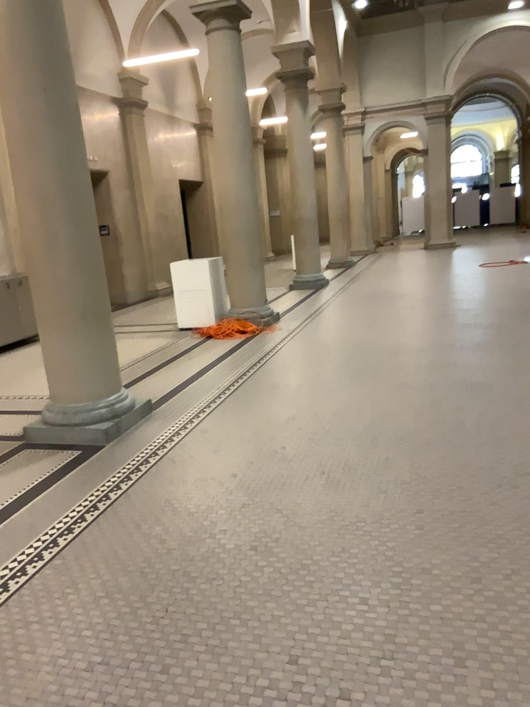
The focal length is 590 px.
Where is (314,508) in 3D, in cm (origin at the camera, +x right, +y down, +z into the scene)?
(26, 84, 307)

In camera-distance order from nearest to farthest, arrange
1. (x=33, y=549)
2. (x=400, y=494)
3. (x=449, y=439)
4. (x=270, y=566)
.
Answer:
(x=270, y=566) < (x=33, y=549) < (x=400, y=494) < (x=449, y=439)

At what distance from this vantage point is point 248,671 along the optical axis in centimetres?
199

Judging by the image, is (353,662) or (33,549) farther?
(33,549)

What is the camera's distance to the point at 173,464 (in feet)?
12.5

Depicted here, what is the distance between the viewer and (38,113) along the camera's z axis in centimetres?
400

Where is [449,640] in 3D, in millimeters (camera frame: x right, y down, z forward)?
(648, 1027, 2053)

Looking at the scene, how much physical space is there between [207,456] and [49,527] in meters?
1.11

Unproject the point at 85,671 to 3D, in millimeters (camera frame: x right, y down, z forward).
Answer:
(-623, 1137, 2061)

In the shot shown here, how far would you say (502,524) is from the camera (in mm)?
2730

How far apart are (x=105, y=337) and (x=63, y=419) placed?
71cm

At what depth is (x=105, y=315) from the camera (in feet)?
15.0

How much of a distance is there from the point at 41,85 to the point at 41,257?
1144mm

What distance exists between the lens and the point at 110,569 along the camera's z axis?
2680mm

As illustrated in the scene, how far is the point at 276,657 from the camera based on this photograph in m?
2.05

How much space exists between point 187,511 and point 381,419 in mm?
1664

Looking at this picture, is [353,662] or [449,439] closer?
[353,662]

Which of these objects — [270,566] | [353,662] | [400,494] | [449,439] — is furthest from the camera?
[449,439]

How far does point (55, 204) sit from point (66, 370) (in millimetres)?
1201

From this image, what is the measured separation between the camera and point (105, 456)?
4.03 m

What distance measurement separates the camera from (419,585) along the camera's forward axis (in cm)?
236

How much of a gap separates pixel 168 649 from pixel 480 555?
1.34 metres
